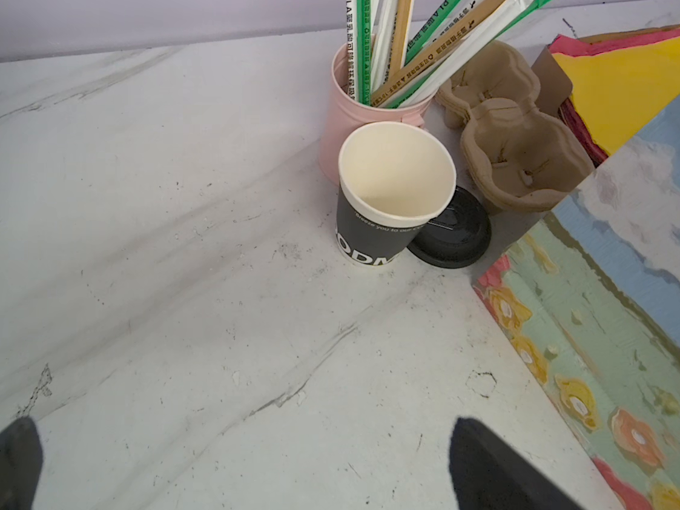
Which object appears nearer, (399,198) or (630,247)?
(630,247)

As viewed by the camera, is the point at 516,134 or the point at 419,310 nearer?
the point at 419,310

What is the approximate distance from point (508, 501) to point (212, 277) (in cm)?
32.9

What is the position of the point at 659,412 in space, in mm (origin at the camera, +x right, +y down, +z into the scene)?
(188, 87, 311)

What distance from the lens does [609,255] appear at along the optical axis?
0.968 feet

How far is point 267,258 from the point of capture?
1.305 ft

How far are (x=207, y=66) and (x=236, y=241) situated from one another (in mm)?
249

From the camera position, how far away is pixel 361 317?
0.389 meters

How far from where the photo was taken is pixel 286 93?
0.493m

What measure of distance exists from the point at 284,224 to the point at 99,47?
38.9 cm

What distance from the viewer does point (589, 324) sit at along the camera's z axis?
1.082 feet

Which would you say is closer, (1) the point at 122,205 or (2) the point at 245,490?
(2) the point at 245,490

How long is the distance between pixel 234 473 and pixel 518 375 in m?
0.246

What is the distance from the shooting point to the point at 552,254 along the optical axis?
0.333 metres

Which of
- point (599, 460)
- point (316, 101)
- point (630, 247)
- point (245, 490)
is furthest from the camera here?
point (316, 101)

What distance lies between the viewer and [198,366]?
1.135ft

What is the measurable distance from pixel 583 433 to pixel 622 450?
0.027 metres

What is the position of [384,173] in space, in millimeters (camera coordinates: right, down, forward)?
(36, -68, 372)

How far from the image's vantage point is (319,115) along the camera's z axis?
0.484 meters

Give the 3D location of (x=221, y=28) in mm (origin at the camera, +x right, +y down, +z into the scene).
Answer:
(-168, -303, 536)

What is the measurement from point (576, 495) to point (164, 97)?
0.525m

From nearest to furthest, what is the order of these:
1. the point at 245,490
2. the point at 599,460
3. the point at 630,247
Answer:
the point at 630,247 → the point at 245,490 → the point at 599,460

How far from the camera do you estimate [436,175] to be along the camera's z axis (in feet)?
1.131
